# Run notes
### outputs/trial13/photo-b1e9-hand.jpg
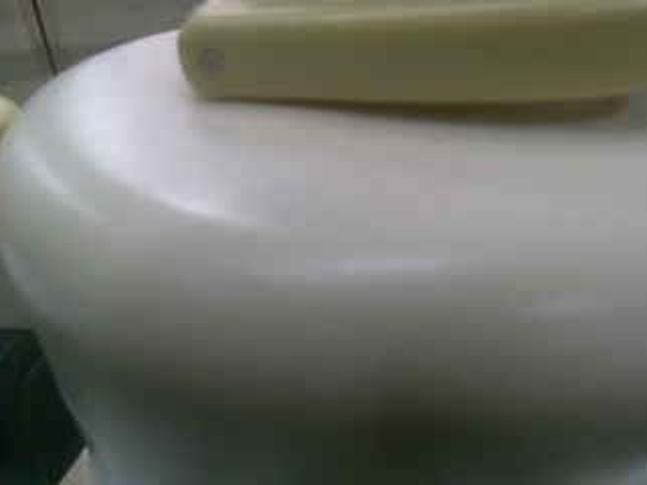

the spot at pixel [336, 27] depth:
6.0 centimeters.
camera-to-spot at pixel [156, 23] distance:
125.9 centimeters.
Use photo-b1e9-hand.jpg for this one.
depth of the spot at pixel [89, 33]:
116.1 centimeters.
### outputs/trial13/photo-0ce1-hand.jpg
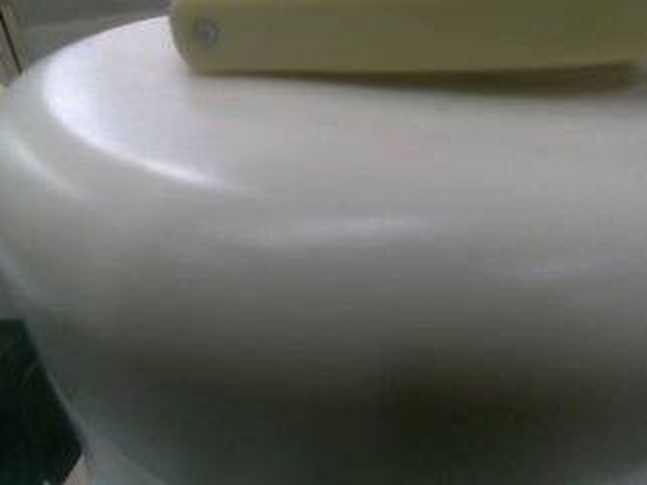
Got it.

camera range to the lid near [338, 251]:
4.7 centimeters.
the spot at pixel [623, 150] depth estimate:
5.8 centimeters.
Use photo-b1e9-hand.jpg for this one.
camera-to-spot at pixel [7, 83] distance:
108.7 centimeters.
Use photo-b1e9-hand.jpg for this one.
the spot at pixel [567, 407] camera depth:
4.7 centimeters.
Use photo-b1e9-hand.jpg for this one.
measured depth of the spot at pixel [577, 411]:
4.8 centimeters.
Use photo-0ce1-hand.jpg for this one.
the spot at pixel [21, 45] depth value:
105.2 centimeters.
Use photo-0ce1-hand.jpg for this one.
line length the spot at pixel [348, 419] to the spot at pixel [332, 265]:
1.8 centimeters.
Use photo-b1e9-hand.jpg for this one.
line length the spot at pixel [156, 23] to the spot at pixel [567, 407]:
148.2 centimeters.
